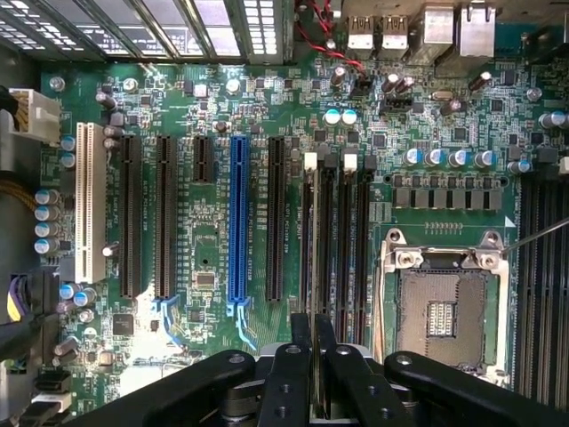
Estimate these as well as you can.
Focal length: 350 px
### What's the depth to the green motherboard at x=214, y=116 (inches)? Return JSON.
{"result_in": 7.8}

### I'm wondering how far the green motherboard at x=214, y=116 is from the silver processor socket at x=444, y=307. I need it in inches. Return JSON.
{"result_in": 6.7}

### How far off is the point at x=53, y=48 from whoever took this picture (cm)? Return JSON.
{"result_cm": 18.2}

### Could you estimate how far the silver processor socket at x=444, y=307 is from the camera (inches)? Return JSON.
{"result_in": 7.8}

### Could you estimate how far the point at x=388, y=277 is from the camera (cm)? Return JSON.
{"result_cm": 19.8}

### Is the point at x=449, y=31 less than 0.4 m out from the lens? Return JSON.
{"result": true}

